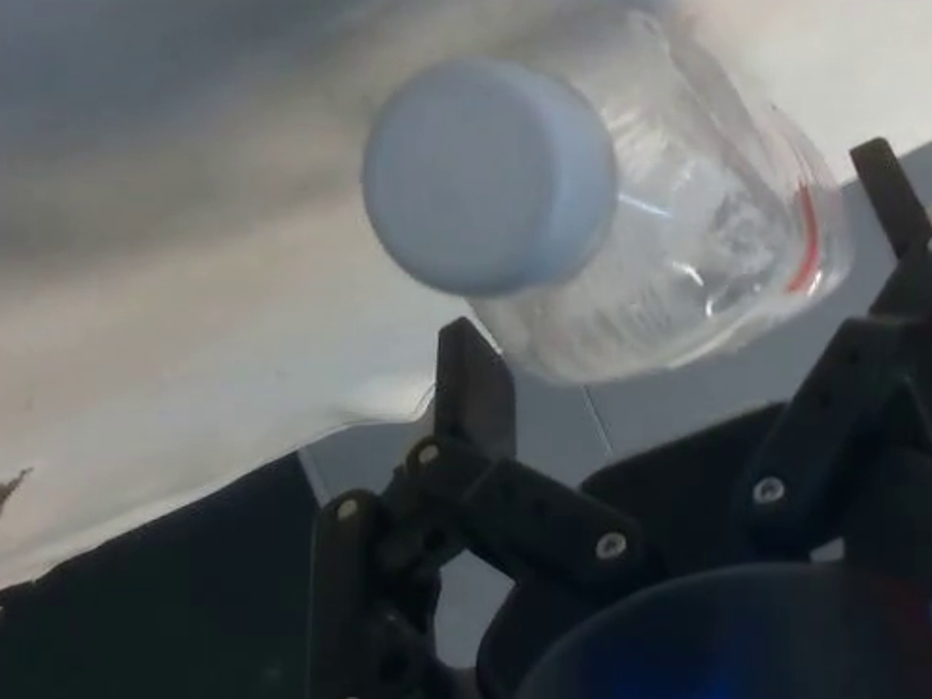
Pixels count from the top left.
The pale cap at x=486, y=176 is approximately 3.5 cm in width.
